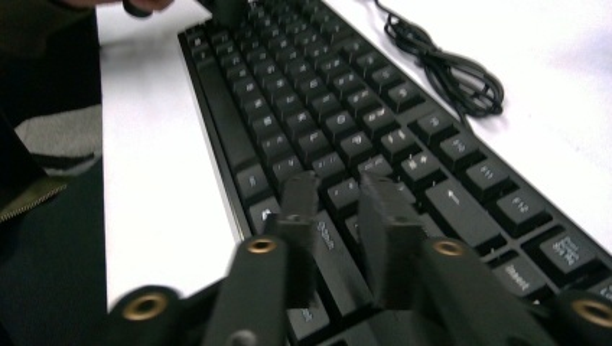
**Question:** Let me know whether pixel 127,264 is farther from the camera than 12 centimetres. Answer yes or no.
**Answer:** yes

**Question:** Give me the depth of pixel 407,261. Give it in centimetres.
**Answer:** It's roughly 7.1 centimetres from the lens.

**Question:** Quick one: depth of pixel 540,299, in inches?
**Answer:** Its depth is about 4.5 inches.

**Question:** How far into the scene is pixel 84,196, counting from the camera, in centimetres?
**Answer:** I'd estimate 28.1 centimetres.

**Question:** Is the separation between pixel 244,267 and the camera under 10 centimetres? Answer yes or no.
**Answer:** yes

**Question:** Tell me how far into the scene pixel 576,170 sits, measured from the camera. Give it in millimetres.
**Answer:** The depth is 158 millimetres.

